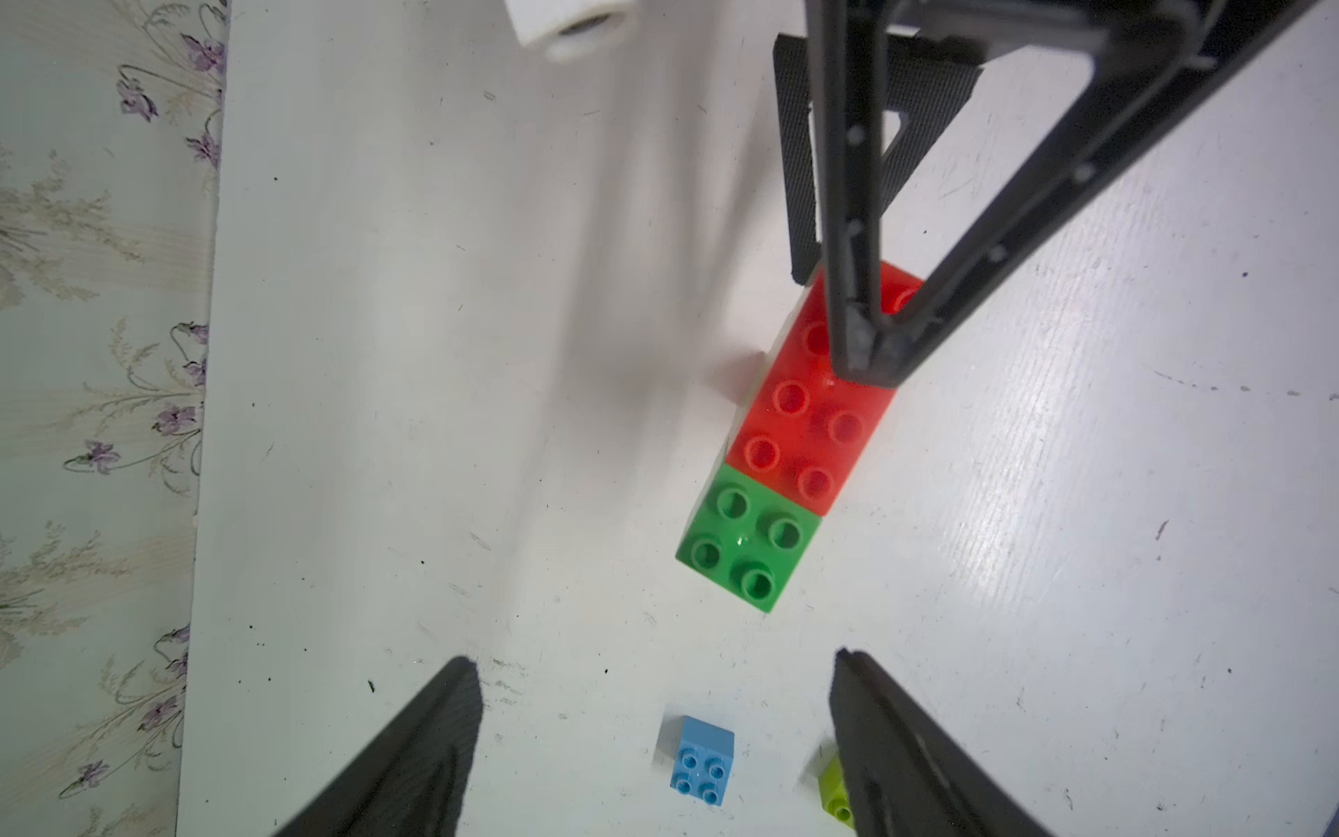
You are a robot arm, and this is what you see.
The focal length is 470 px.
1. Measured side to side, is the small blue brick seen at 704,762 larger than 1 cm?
yes
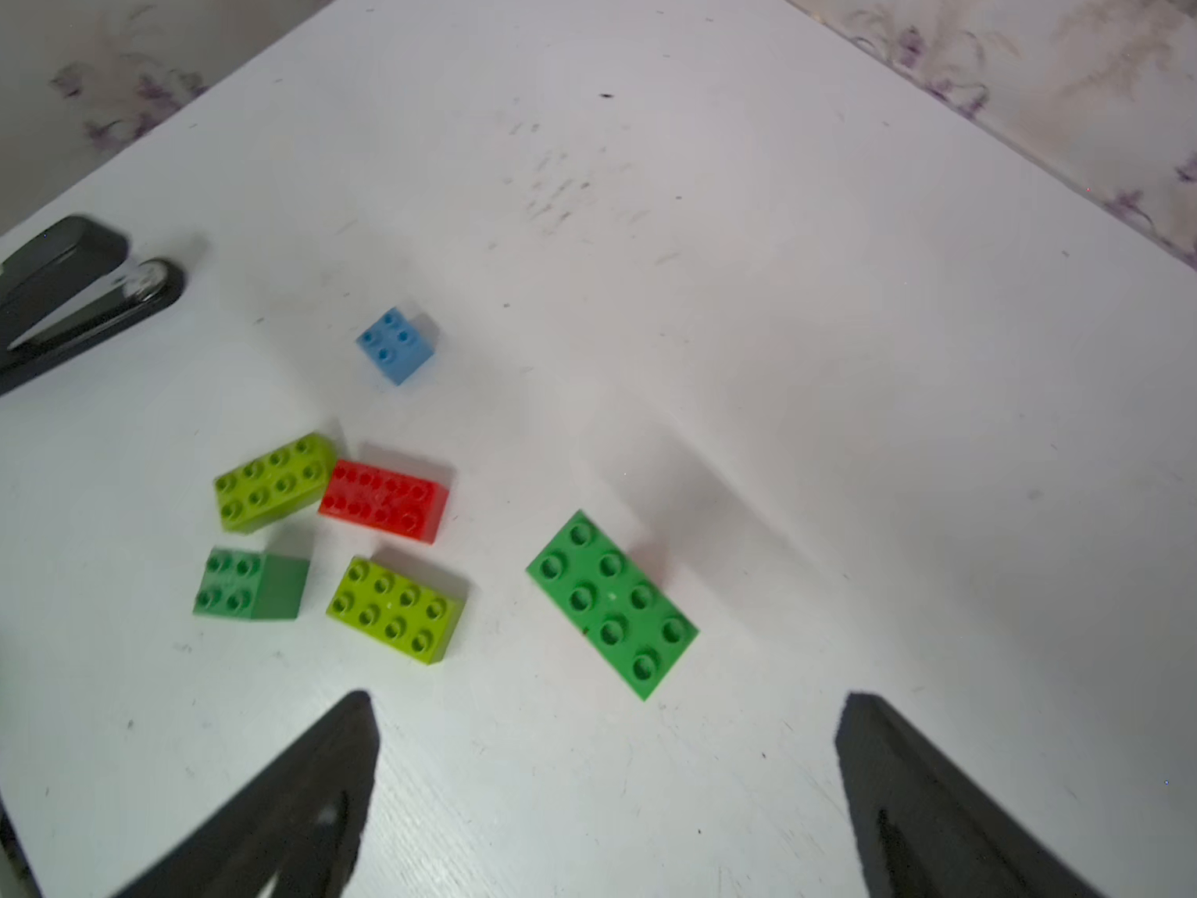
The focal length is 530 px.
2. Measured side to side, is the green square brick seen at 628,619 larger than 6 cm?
no
